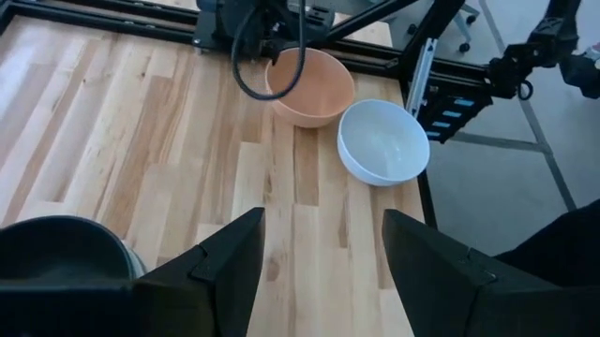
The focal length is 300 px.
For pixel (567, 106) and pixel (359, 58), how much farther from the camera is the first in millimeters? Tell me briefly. 1498 millimetres.
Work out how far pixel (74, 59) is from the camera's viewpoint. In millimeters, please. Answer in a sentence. I'd say 504 millimetres.
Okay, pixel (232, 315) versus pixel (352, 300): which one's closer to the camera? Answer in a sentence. Pixel (232, 315) is closest.
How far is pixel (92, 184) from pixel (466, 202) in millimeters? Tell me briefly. Approximately 1612 millimetres.
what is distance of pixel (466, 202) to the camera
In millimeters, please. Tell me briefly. Roughly 1553 millimetres.
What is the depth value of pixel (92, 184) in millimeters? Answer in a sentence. I'd say 418 millimetres.
